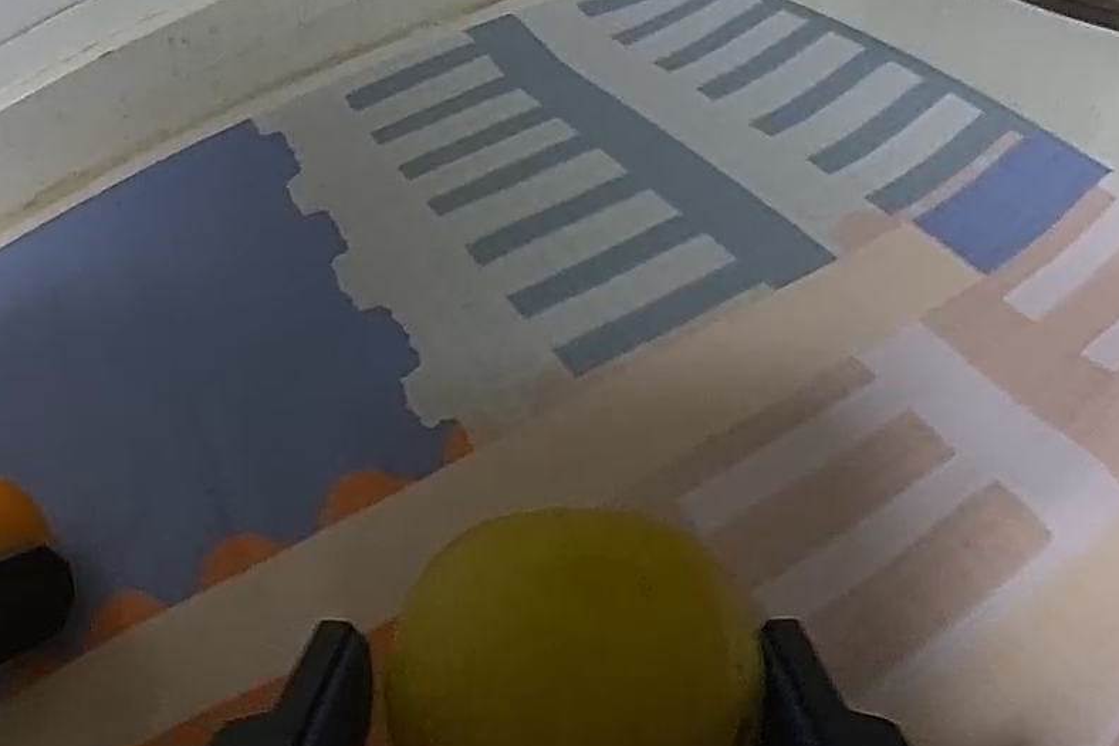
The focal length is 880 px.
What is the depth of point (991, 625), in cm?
12.7
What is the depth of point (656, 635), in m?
0.094
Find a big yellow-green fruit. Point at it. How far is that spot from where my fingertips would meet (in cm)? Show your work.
Where the fingertips would meet: pixel (564, 645), depth ≈ 12.9 cm
Big yellow-green fruit: pixel (571, 679), depth ≈ 9.2 cm
Ahead = object depth - fingertip depth = 9.2 - 12.9 = -3.7 cm
Right of the fingertips ≈ 0.0 cm
Down from the fingertips ≈ -0.7 cm
Distance = √(ahead² + right² + down²) = √((-3.7)² + 0.0² + (-0.7)²) = 3.8 cm
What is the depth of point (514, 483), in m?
0.163
